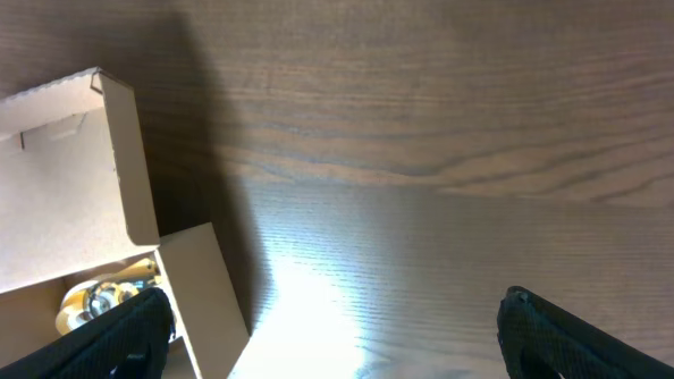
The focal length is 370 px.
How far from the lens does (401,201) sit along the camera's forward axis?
0.360 m

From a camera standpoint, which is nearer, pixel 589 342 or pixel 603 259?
pixel 589 342

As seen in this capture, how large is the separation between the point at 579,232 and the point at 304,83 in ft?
0.973

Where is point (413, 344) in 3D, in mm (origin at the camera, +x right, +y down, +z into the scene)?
(78, 158, 378)

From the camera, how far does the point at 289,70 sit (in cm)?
35.4

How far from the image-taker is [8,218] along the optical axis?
29.8cm

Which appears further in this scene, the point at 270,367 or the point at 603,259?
the point at 270,367

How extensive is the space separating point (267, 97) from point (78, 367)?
1.052ft

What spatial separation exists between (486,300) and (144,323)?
35.0 cm

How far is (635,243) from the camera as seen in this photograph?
1.131ft

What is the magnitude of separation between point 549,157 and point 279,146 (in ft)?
0.839

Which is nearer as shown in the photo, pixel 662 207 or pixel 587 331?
pixel 587 331

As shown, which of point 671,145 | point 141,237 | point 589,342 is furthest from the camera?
point 671,145

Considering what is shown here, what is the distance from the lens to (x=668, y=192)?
336mm

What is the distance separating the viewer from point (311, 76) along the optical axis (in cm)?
35.2

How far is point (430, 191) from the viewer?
1.169 ft

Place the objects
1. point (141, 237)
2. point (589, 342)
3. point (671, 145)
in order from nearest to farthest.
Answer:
1. point (589, 342)
2. point (141, 237)
3. point (671, 145)

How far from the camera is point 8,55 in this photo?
0.377 meters

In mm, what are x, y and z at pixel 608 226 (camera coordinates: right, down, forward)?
(254, 34, 345)

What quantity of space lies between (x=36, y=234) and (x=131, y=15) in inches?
8.84

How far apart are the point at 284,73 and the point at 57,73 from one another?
242mm

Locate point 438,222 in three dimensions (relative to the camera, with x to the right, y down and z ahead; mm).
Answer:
(98, 32, 359)

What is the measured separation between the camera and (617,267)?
349mm
